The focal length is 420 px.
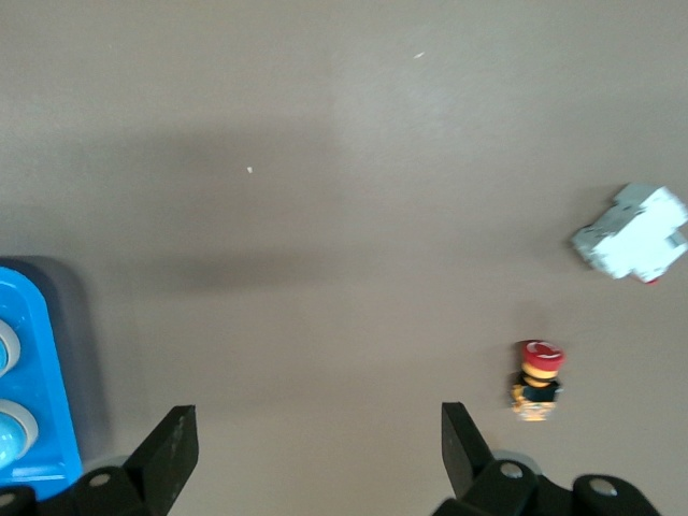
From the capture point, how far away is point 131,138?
0.339m

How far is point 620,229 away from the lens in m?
0.359

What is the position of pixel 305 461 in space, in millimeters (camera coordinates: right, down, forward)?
(-44, 219, 449)

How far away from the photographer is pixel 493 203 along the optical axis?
0.378 m

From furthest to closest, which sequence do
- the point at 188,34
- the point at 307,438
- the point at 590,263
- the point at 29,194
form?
the point at 307,438 → the point at 590,263 → the point at 29,194 → the point at 188,34

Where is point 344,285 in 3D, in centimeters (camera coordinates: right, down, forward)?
(-0.2, 2.4, 39.1)

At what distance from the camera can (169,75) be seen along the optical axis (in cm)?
32.7

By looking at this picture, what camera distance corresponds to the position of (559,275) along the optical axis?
40.4 cm

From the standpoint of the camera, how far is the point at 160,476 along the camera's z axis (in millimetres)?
119

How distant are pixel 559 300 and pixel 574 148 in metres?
0.147

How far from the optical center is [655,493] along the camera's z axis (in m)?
0.500

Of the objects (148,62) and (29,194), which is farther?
(29,194)

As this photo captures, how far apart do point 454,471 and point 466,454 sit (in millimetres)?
21

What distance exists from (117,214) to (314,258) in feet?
0.570

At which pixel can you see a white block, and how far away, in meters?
[631,231], 0.358 meters

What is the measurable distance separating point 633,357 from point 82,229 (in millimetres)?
557

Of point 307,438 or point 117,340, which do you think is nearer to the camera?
point 117,340

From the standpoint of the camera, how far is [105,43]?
317mm
